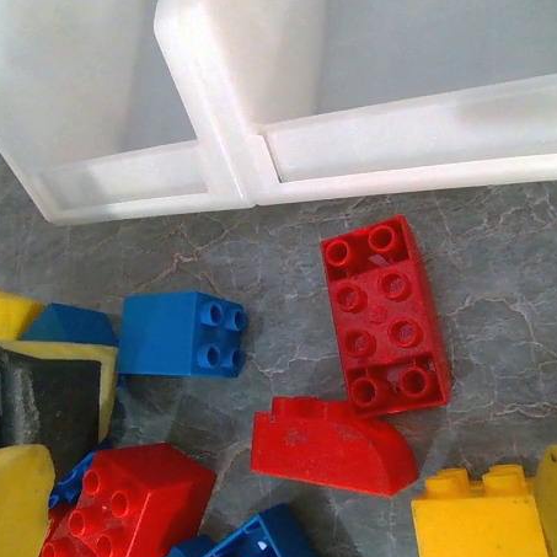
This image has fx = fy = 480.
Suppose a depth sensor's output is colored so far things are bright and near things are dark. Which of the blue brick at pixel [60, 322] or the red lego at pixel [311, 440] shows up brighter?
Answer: the blue brick
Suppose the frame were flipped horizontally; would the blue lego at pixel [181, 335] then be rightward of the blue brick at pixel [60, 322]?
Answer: no
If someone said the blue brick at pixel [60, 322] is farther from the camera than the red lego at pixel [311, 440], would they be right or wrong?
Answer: right
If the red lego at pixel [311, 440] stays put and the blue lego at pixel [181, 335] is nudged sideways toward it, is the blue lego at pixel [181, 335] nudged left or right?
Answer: right
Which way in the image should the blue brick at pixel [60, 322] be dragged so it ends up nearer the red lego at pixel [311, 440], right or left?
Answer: right
